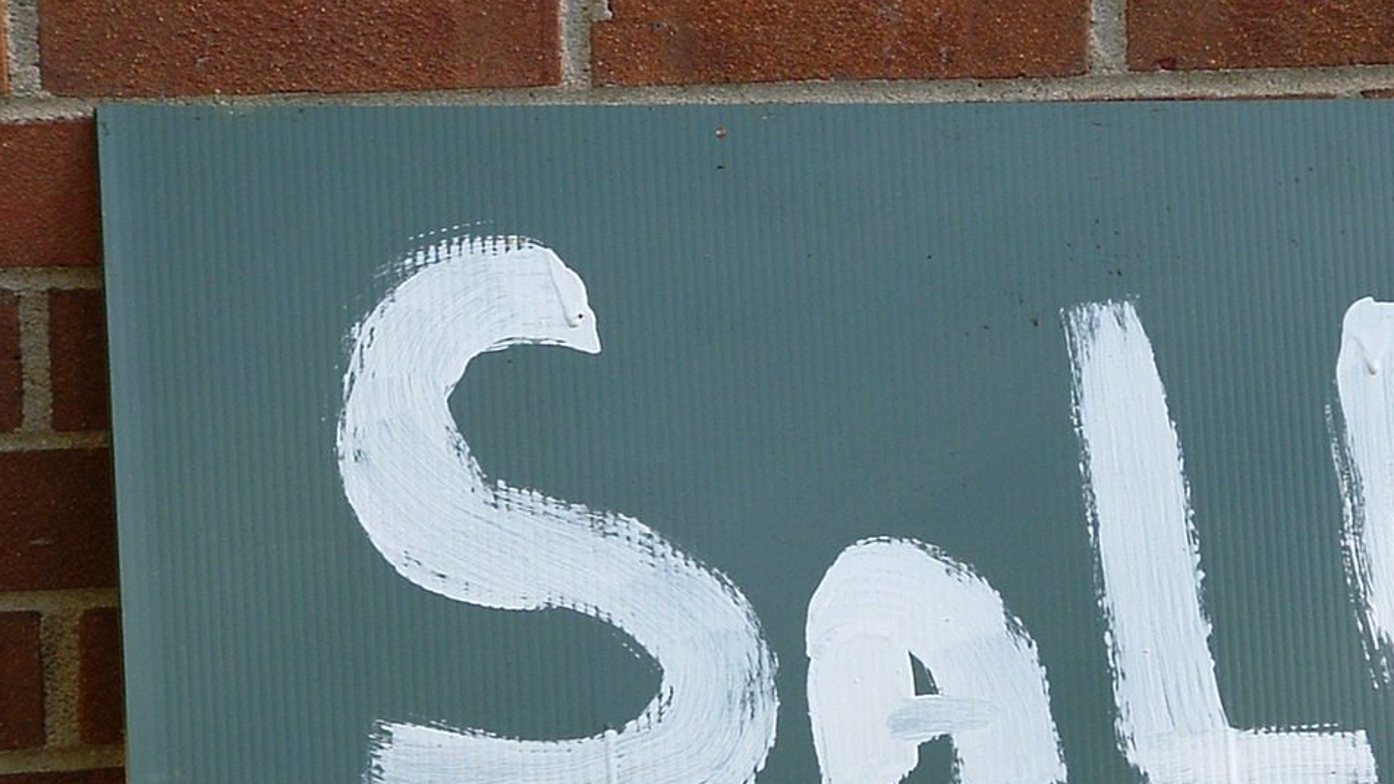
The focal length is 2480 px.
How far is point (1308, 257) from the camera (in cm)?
100.1
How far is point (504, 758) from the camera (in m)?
0.954
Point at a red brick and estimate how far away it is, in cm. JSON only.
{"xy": [295, 22], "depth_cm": 101.9}
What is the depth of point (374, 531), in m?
0.957
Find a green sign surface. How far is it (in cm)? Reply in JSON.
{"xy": [877, 676], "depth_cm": 97.1}
